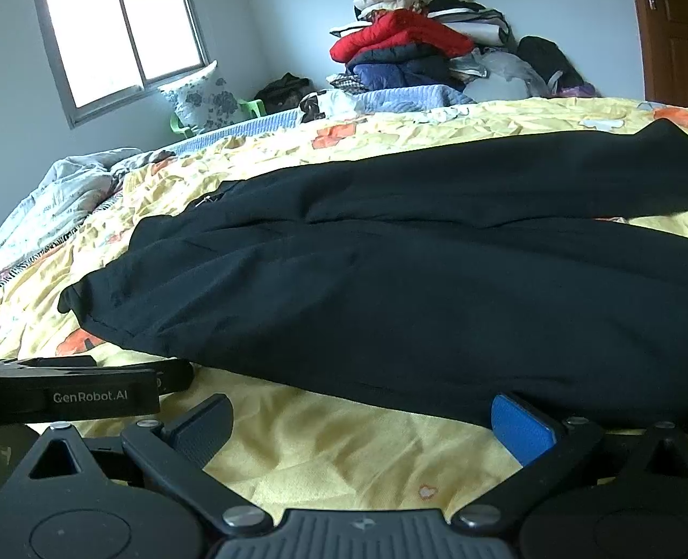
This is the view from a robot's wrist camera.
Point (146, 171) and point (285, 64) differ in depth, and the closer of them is point (146, 171).
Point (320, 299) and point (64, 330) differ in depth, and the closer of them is point (320, 299).
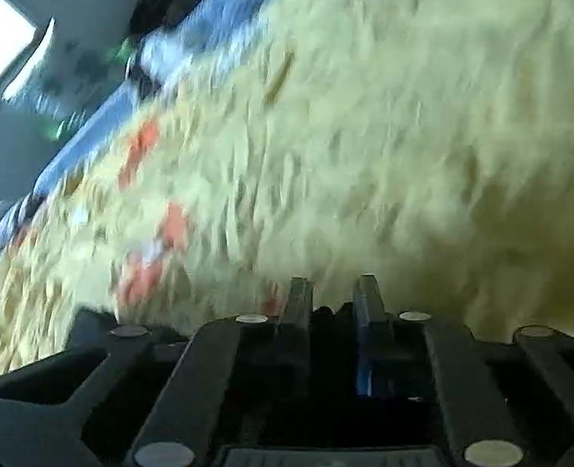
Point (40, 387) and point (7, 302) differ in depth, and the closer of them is point (40, 387).
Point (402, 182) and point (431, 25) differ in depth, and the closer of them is point (402, 182).
